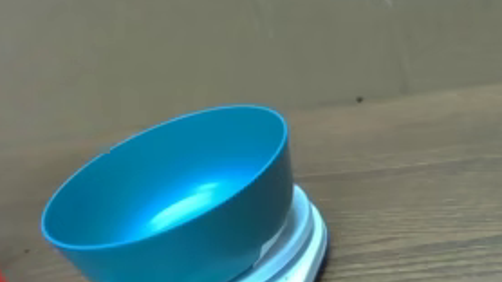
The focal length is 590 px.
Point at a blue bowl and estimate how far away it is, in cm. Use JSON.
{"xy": [190, 169], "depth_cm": 46.6}
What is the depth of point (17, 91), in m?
0.820
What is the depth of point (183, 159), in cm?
46.5
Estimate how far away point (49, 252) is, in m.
0.550
